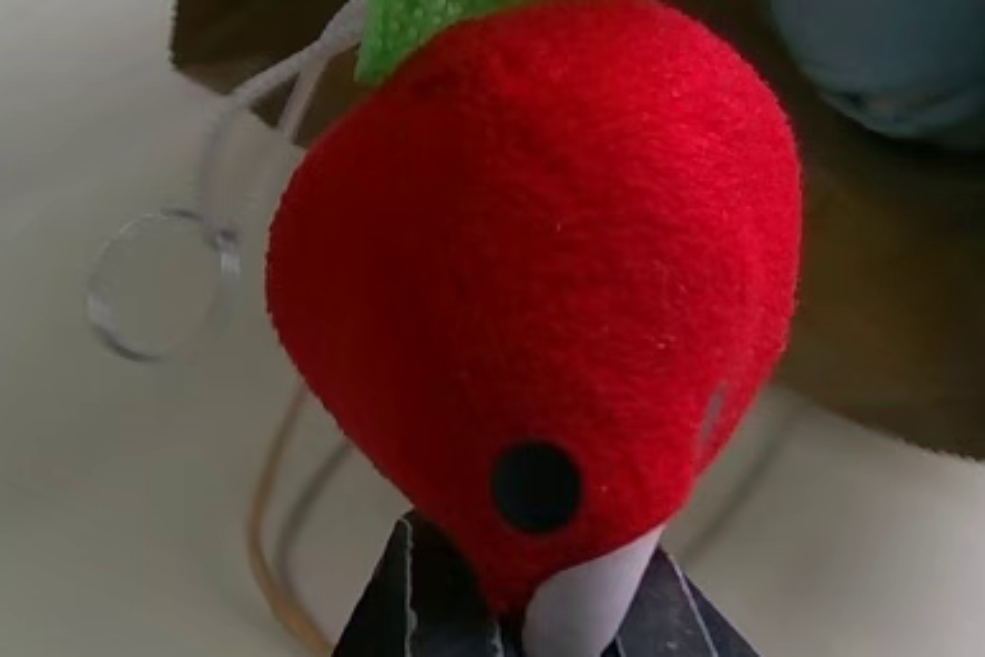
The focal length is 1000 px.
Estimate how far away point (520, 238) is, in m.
0.061
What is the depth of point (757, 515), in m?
0.189
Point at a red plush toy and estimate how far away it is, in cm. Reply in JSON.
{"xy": [533, 278], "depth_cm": 6.1}
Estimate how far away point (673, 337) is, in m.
0.062
